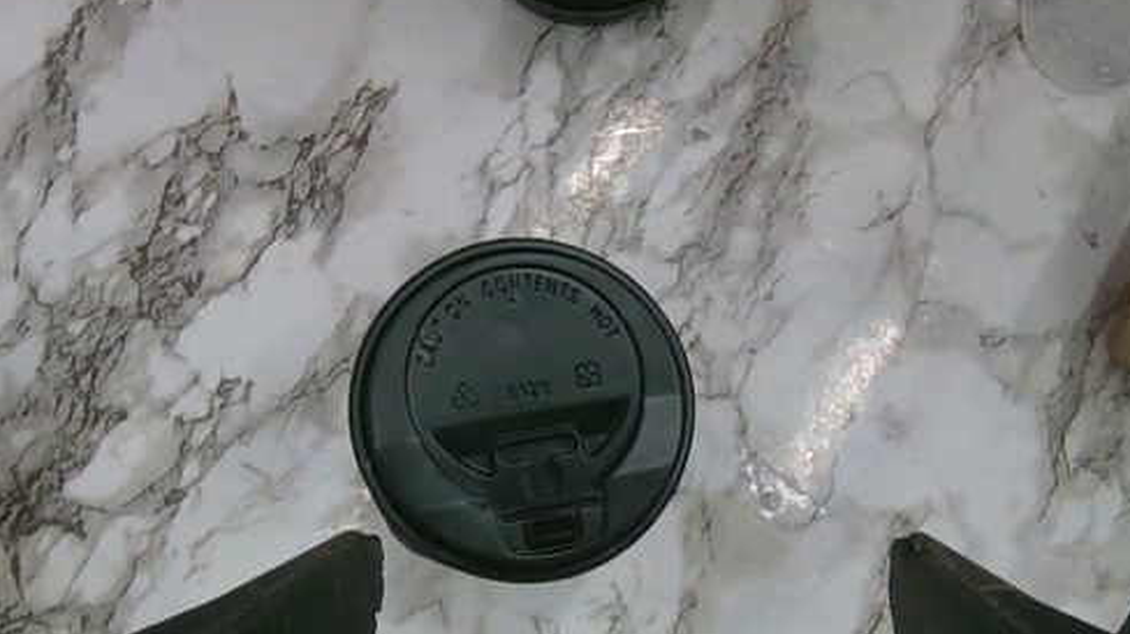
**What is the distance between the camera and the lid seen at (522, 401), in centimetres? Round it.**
23 cm from the camera.

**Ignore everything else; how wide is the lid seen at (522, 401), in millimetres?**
Approximately 86 mm.

